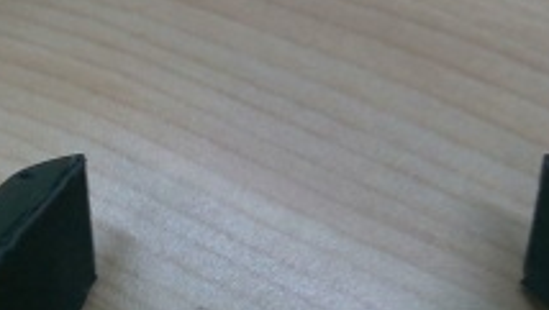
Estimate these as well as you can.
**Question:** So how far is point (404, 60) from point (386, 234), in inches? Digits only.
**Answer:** 1.7

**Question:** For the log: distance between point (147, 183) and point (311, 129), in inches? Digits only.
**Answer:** 1.4

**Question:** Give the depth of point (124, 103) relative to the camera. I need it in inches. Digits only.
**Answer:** 4.8

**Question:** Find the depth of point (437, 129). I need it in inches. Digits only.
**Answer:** 4.8

